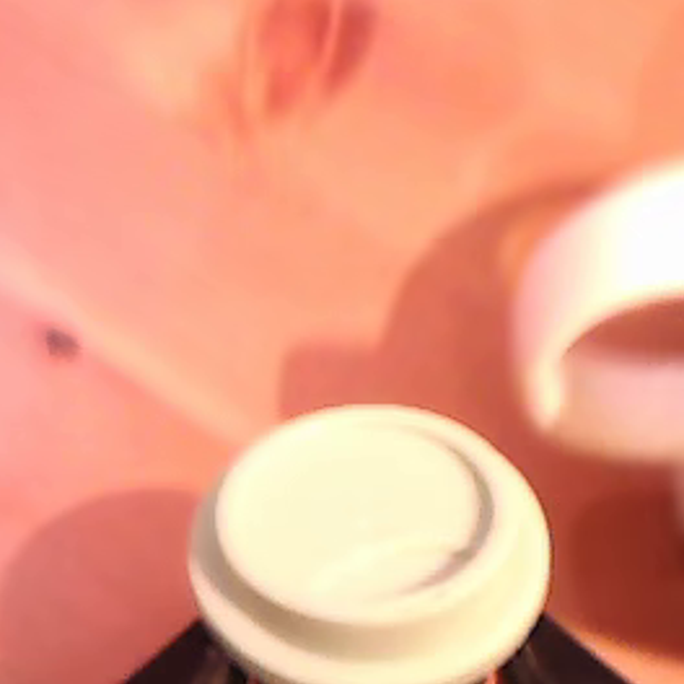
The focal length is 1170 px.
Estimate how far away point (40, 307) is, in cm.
19.4
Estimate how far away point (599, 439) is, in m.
0.16
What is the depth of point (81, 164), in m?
0.21
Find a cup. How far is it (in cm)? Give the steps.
Position in the image: (371, 558)
Edges: (249, 671), (541, 514)
Size in the image = √((541 − 249)² + (671 − 514)²) = 332 px
True size ≈ 3.2 cm
Depth = focal length × true size ÷ size in the image = 1170 × 3.2 ÷ 332 = 11.3 cm
